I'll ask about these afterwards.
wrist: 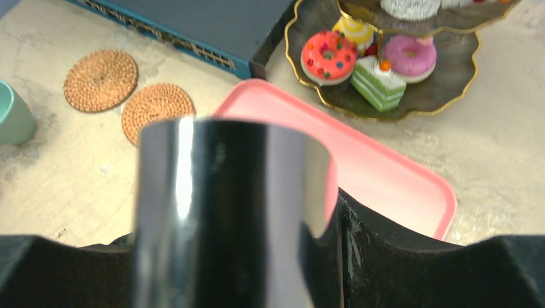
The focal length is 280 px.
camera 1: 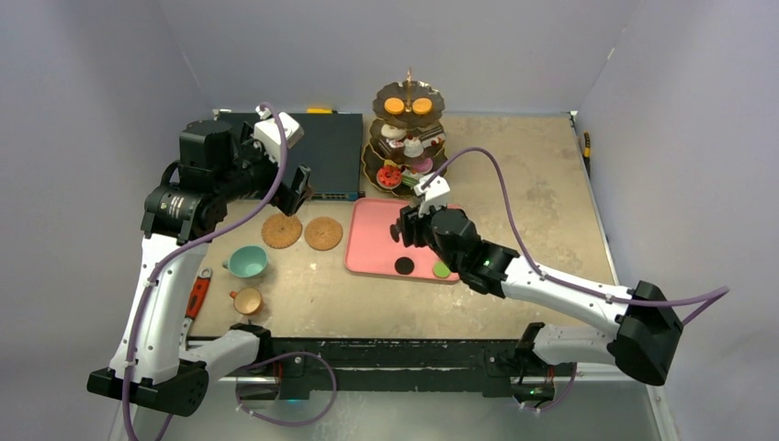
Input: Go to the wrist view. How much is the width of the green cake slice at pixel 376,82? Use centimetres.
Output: My estimate is 3.8 cm.
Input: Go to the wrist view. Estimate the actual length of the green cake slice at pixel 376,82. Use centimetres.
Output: I'd put the green cake slice at pixel 376,82 at 6.9 cm.
